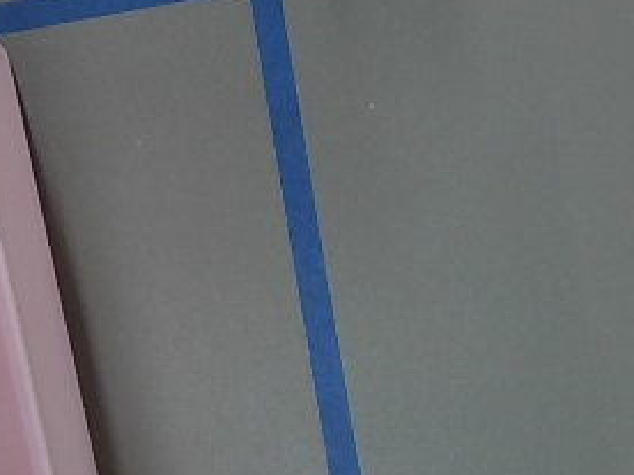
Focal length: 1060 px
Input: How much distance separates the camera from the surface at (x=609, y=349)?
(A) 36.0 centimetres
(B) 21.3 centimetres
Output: A
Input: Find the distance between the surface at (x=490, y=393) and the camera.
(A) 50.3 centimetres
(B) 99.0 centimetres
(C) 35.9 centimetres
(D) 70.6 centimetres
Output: C
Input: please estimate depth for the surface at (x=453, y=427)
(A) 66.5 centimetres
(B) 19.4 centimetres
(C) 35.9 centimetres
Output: C
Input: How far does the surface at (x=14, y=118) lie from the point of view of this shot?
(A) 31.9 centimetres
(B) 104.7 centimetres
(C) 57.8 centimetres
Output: A
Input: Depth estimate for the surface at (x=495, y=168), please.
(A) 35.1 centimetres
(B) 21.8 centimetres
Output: A
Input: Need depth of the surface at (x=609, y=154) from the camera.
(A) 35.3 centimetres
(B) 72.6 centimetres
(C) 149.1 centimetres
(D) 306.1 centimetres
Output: A
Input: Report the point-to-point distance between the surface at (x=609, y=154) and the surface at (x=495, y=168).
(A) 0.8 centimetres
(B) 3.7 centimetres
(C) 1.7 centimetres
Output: B
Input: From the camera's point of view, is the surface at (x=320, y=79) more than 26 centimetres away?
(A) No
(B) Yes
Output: B
